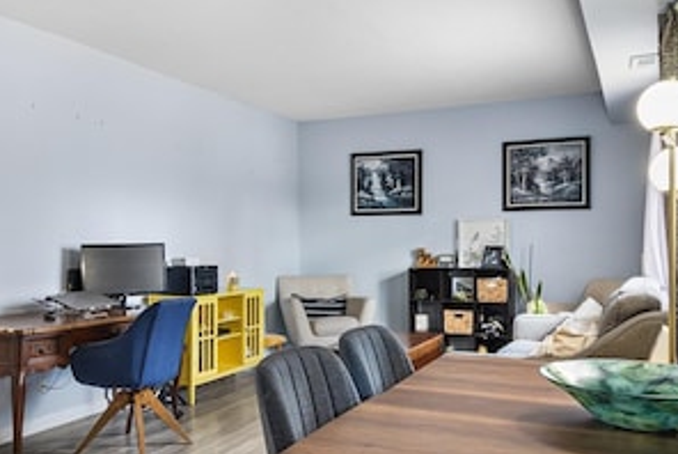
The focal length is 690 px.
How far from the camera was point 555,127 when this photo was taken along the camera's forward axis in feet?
21.3

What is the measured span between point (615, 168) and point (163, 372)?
4438mm

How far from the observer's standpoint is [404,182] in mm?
6950

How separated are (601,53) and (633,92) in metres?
1.17

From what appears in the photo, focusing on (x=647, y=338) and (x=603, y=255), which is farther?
(x=603, y=255)

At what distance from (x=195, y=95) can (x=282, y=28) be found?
165 cm

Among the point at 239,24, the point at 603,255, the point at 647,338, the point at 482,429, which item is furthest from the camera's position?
the point at 603,255

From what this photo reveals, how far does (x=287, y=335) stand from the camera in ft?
21.6

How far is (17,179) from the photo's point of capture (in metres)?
3.85

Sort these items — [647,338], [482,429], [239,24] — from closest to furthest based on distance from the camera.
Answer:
[482,429] → [647,338] → [239,24]

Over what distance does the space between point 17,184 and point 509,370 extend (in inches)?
117

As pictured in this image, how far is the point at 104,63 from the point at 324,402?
3557 mm

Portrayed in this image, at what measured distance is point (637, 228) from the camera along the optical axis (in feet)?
20.4

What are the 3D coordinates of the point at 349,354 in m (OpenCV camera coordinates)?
(0.02, 0.40, 2.16)

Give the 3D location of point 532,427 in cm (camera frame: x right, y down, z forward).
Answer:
(40, 43, 152)

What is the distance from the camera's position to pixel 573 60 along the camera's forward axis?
17.1ft

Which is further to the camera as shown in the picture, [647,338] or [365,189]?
[365,189]

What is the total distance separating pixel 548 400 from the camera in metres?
1.80

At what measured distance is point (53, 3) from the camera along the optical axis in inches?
142

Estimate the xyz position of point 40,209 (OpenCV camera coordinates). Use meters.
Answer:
(-1.82, -0.10, 4.01)

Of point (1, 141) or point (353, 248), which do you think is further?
point (353, 248)

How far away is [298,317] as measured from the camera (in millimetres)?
6155

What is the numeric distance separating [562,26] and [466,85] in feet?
5.16
